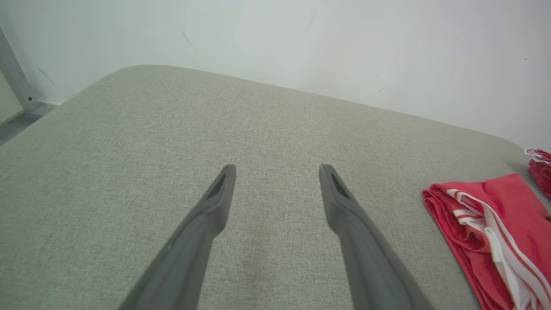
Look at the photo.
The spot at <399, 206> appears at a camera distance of 23.6 cm.
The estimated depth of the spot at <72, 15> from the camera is 50.8 cm.
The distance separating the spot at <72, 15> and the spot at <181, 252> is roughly 76.1 cm.
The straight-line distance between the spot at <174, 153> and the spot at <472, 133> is 65.4 cm.
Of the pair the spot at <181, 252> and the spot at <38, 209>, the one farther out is the spot at <38, 209>.
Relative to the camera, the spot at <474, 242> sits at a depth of 20.8 cm.
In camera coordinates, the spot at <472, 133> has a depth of 49.1 cm.
